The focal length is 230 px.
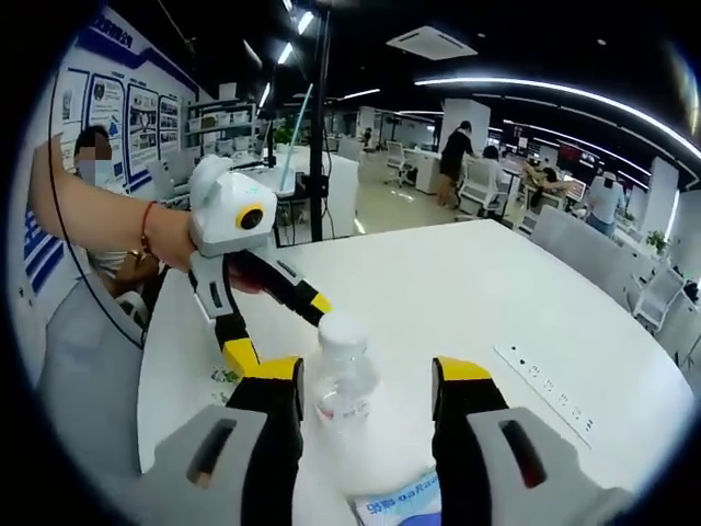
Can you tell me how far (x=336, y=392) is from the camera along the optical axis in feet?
0.478

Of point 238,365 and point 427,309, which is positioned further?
point 427,309

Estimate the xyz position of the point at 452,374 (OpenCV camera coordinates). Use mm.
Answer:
(38, 51, 85)

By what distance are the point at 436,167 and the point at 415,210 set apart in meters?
1.276

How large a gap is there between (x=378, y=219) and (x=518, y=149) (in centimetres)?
235.8

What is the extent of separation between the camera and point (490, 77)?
111.98 inches

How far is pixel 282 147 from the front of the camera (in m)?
2.310

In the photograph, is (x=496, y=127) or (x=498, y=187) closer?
(x=498, y=187)

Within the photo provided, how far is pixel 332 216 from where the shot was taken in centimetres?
205.9

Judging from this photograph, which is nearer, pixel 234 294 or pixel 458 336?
pixel 458 336

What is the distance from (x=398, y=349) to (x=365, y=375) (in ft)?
0.639

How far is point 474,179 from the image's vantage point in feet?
8.693

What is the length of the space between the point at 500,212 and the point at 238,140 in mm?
4565

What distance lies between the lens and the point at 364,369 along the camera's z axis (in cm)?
14.9

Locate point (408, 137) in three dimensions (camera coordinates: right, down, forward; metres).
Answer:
(1.112, -2.932, 5.138)

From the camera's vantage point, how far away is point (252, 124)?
11.327 ft

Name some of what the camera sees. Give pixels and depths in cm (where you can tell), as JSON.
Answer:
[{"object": "bottle", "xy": [345, 384], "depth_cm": 14.3}, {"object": "packet", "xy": [400, 507]}, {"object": "power strip", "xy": [548, 389]}]

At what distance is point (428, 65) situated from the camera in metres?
3.485
